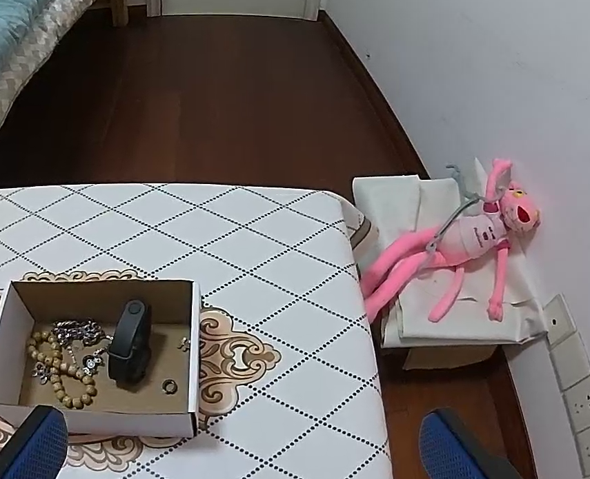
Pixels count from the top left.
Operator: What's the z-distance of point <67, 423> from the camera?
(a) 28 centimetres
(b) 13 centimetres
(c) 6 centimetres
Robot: a
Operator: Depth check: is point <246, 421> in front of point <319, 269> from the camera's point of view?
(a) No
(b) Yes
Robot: b
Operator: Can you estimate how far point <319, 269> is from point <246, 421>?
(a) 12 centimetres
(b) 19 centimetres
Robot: b
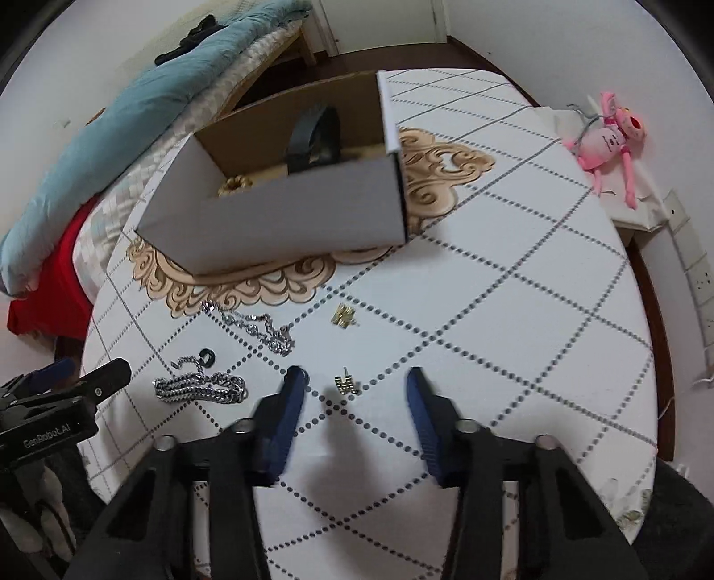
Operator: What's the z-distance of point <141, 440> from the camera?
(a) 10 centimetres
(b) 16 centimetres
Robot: b
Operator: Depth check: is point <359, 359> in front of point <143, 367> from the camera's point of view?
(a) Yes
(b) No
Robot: a
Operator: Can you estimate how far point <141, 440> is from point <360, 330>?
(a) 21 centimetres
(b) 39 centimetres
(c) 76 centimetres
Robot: a
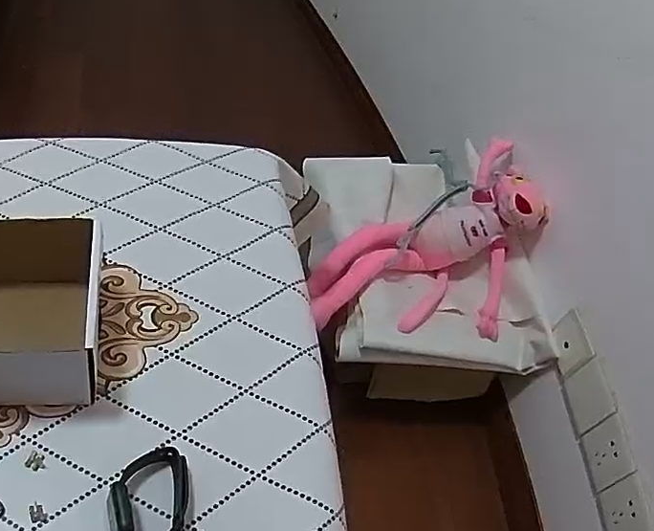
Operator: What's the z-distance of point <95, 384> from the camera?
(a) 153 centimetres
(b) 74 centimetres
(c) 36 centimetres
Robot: c
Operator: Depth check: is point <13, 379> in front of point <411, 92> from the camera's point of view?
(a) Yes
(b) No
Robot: a
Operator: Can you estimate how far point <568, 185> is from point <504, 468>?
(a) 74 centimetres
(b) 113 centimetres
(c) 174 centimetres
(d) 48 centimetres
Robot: d
